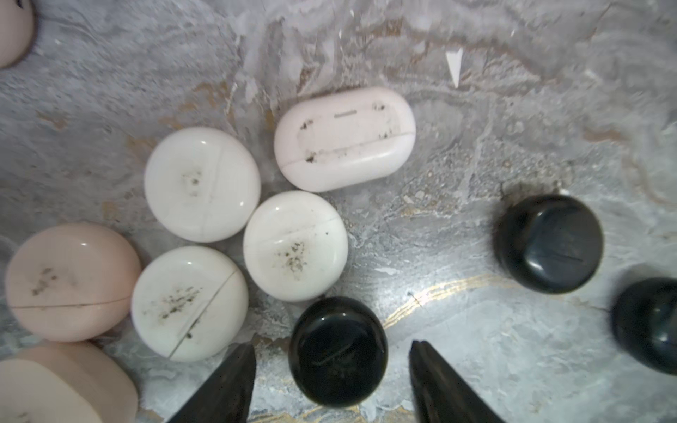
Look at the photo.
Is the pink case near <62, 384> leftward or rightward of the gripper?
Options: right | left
left

